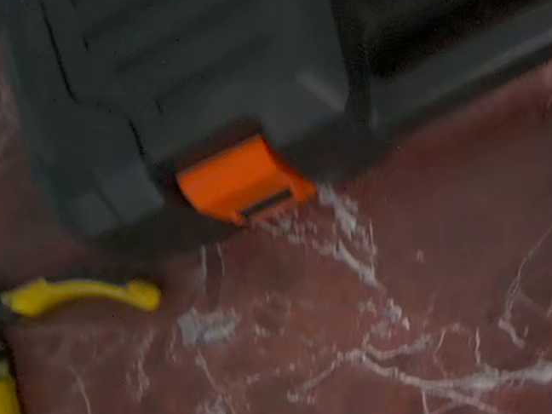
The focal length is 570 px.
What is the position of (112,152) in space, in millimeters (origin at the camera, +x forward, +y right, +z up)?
(232, -54, 17)

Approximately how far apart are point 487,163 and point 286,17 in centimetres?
10.4

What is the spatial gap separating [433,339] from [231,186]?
0.345 feet

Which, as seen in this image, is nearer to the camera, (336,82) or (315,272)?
(336,82)

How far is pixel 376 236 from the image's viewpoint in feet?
0.87

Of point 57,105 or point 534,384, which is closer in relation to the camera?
point 534,384

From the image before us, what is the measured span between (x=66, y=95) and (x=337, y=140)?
0.10 metres

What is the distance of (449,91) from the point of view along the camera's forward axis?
21.1cm

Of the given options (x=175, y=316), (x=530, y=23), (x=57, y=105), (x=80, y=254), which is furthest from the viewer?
(x=80, y=254)

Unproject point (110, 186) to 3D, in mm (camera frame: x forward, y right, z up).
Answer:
(233, -55, 6)

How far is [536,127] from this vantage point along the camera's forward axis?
0.24m

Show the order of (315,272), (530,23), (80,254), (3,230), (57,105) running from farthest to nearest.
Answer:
(3,230) > (80,254) > (315,272) > (57,105) > (530,23)

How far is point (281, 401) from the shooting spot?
272 mm

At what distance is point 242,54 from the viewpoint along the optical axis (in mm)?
216

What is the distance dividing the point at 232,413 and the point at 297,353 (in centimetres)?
4.2

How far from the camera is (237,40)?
21.8cm

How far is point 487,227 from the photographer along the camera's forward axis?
0.24m

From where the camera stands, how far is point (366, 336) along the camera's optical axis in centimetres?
25.9

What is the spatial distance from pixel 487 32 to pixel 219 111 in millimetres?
100

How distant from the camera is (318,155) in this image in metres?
0.22

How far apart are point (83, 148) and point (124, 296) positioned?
8.5cm

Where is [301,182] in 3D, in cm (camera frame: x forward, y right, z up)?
(24.2, 1.2, 0.9)
